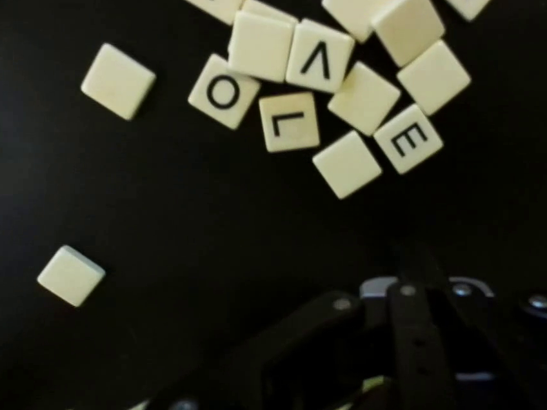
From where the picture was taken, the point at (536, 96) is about 156 mm away.
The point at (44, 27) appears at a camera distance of 166 mm.
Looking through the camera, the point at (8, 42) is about 169 mm away.
